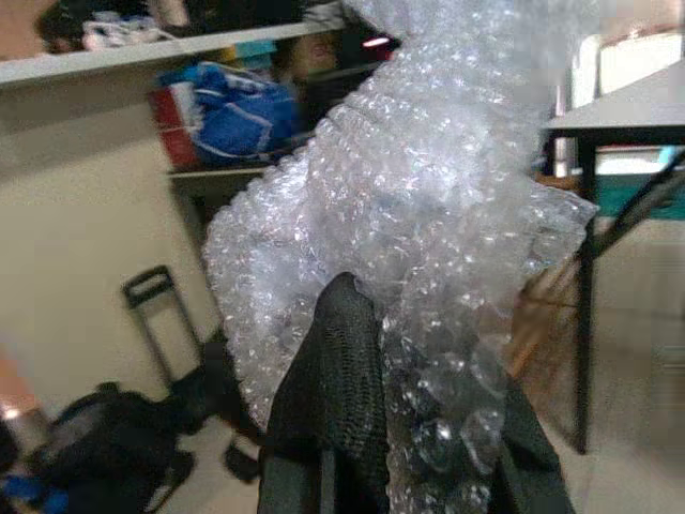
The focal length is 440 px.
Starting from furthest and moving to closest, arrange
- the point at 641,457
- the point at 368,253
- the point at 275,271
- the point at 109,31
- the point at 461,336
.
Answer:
the point at 109,31 > the point at 641,457 > the point at 275,271 > the point at 368,253 > the point at 461,336

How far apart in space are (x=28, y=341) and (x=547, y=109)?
1.18m

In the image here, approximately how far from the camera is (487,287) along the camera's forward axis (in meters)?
0.07

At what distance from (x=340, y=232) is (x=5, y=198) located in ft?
3.62

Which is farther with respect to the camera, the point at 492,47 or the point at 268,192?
the point at 268,192

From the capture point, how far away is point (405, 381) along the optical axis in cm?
7.4

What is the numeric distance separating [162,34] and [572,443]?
51.72 inches

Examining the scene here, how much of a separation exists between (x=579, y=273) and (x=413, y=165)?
748 millimetres

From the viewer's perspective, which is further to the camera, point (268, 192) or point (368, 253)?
point (268, 192)

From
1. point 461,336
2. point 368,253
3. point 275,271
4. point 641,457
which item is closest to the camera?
point 461,336

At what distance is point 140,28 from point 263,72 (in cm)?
38.7

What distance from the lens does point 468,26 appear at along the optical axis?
0.10 m

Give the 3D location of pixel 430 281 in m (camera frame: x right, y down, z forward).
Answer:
(0.014, 0.005, 0.075)

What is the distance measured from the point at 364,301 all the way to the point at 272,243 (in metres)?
0.05

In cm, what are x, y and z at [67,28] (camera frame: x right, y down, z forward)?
(-76.3, -61.7, 118.0)

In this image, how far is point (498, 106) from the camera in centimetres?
9.0

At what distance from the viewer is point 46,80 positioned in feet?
2.95

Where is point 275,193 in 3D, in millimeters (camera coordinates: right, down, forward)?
(-22, -19, 133)

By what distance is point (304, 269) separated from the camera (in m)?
0.12

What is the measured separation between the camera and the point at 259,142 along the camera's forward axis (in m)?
0.98

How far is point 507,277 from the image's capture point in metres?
0.07

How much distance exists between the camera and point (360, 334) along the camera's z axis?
7.5cm

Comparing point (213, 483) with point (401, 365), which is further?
point (213, 483)
